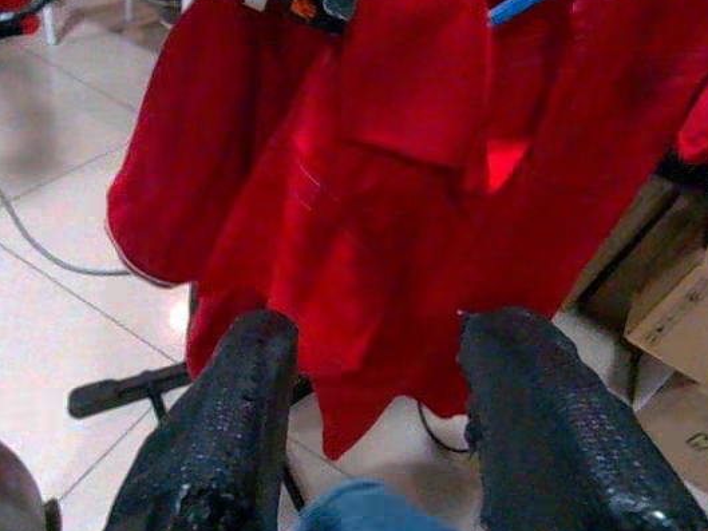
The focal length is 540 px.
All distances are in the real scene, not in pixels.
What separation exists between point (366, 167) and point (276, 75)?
8.5 cm

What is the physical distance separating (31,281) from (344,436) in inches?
28.18

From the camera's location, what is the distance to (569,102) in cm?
35.7

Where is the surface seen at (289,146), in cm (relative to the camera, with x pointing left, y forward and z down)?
(3.9, 32.7, -7.2)

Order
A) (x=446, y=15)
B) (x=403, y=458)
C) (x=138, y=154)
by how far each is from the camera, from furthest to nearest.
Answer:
(x=403, y=458) → (x=138, y=154) → (x=446, y=15)

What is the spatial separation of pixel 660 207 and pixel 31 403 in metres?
1.173

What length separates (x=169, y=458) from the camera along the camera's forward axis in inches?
2.36

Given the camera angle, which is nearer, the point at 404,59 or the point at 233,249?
the point at 404,59

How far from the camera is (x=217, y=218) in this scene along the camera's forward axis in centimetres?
38.7

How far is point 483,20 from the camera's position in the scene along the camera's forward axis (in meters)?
0.263

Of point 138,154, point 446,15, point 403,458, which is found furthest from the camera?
point 403,458

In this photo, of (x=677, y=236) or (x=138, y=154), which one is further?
(x=677, y=236)

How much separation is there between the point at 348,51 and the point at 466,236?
0.546 feet

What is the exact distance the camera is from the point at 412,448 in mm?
941

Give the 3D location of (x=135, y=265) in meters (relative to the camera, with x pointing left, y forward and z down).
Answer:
(0.162, 0.396, 0.000)

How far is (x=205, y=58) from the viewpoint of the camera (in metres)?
0.312

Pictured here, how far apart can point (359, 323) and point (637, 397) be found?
3.141ft

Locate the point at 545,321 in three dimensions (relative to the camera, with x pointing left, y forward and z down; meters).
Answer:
(-0.031, 0.089, 0.009)

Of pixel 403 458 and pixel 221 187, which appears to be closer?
pixel 221 187

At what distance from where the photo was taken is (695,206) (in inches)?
40.80

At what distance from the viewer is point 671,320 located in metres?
0.907

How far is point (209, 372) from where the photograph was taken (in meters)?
0.075
